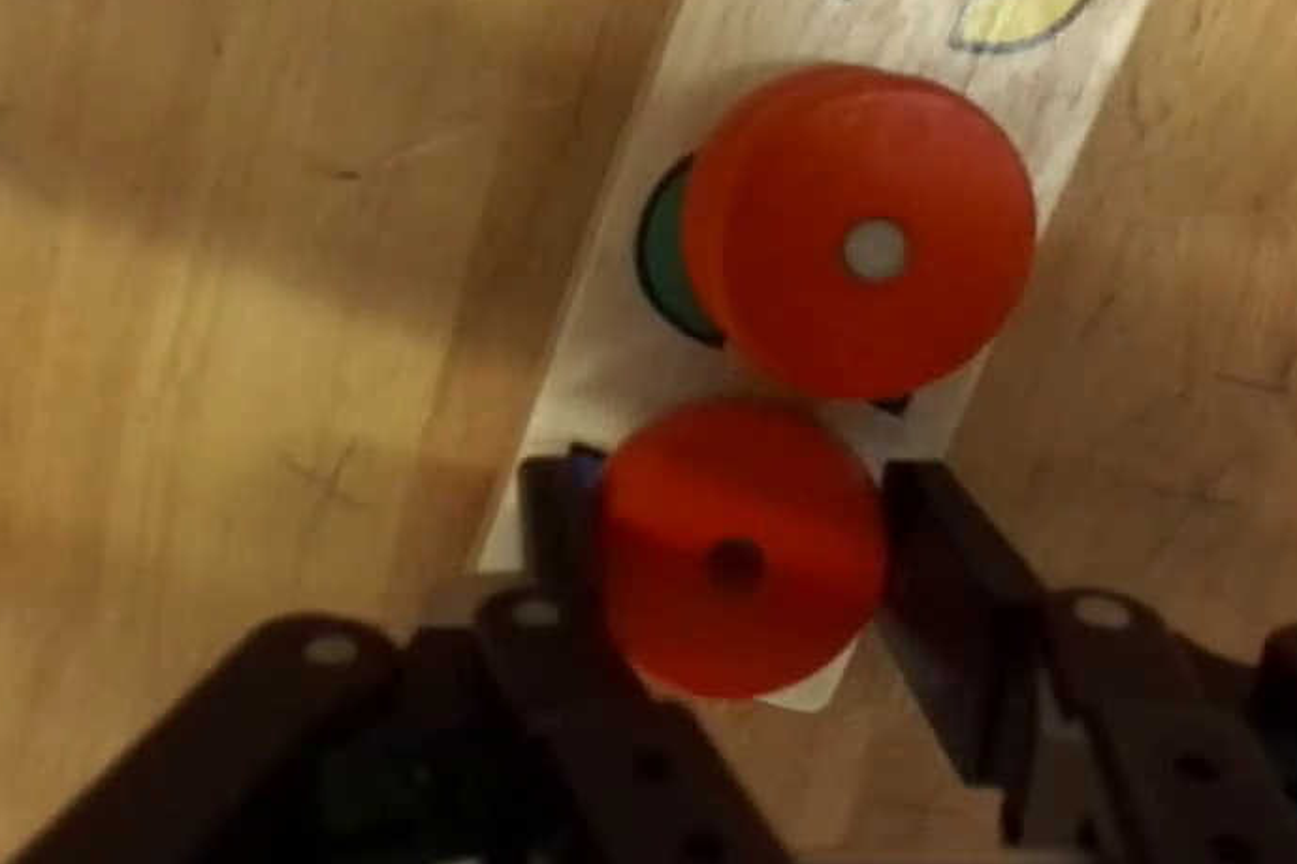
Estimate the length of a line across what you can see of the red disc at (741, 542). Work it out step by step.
Physical span ~ 3.6 cm
Opposite edges: (741, 396), (741, 699)
Apparent span = 699 - 396 = 303 px
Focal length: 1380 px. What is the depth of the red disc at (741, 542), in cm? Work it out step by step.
Depth = focal length * physical span / apparent span = 1380 * 3.6 / 303 = 16.4 cm
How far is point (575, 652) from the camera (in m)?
0.12
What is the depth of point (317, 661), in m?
0.12
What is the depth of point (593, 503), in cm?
16.5
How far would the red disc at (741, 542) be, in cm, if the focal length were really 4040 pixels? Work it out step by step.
Depth = focal length * physical span / apparent span = 4040 * 3.6 / 303 = 48.0 cm
